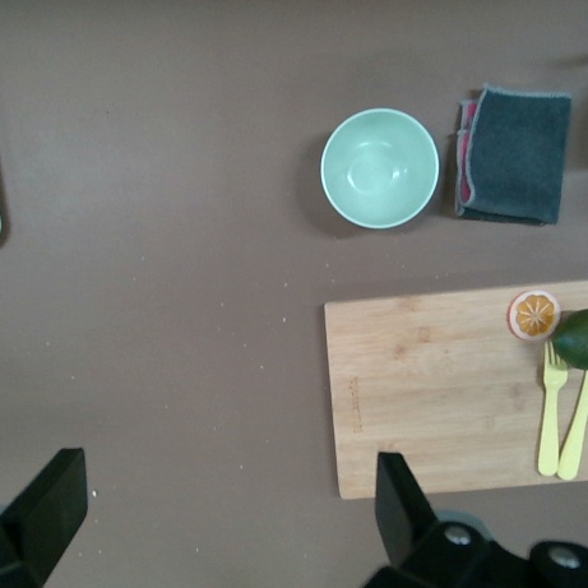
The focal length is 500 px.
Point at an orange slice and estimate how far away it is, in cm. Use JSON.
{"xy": [533, 310], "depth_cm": 55.1}
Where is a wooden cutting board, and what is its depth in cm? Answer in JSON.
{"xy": [434, 383], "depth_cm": 56.9}
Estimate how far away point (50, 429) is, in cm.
60.7
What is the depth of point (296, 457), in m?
0.599
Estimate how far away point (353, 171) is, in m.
0.544
